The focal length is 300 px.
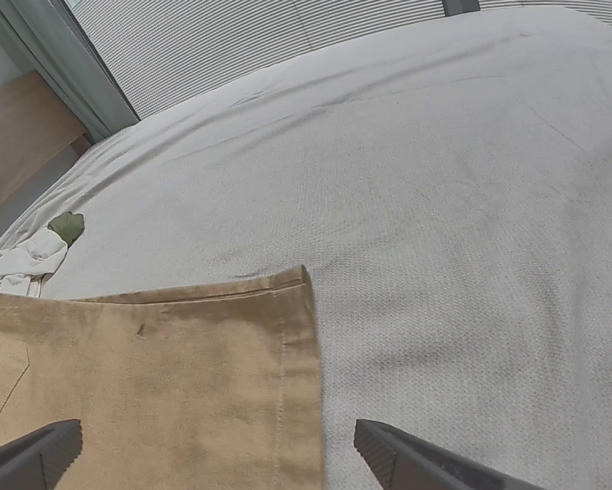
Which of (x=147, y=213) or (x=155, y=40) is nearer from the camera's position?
(x=147, y=213)

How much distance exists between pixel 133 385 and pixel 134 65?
1.360 meters

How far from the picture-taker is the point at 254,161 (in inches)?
14.56

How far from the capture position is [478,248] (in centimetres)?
18.2

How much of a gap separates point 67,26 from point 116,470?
1447 millimetres

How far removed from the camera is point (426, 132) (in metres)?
0.302

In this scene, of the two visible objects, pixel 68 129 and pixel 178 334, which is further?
pixel 68 129

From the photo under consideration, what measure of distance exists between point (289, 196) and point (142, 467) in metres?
0.248

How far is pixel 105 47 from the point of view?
97.1cm

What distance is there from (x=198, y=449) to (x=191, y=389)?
0.126ft

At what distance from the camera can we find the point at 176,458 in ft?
0.428

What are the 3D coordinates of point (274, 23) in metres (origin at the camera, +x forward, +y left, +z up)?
(0.979, 0.066, 0.806)

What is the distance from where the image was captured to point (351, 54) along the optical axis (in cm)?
67.6

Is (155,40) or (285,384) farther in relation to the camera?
(155,40)

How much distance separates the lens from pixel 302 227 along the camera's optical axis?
247 millimetres

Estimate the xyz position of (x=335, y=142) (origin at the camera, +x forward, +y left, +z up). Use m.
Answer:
(0.340, -0.036, 0.114)

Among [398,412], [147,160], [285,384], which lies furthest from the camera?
[147,160]

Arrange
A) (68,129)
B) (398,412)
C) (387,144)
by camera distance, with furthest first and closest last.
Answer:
(68,129), (387,144), (398,412)

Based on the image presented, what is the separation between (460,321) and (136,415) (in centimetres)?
20.0

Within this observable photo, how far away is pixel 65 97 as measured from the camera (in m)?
0.964

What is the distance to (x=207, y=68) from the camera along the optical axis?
42.17 inches

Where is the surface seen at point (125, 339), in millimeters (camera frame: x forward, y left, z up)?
(199, 139, -75)

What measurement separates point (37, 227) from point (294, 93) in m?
0.705
